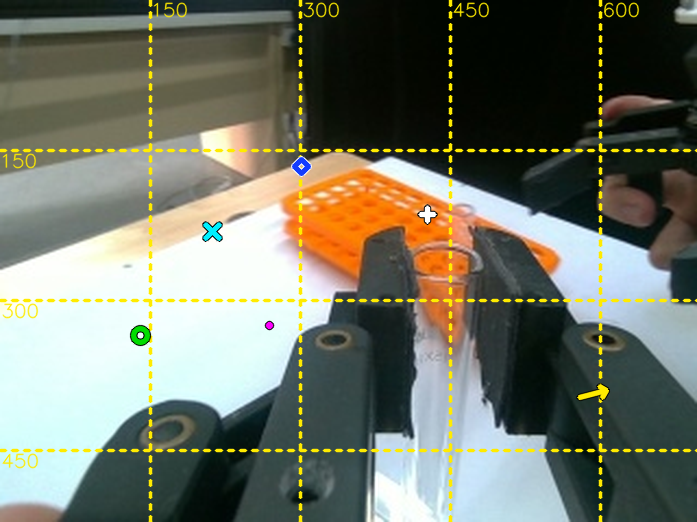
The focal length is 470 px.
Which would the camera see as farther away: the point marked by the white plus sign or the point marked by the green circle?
the point marked by the white plus sign
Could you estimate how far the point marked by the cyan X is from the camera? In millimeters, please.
505 millimetres
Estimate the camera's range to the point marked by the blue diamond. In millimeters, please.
709 millimetres
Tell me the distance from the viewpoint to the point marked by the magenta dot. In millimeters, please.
388 millimetres
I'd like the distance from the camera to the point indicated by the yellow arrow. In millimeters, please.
60 millimetres
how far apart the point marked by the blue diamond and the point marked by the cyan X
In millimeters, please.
242 millimetres
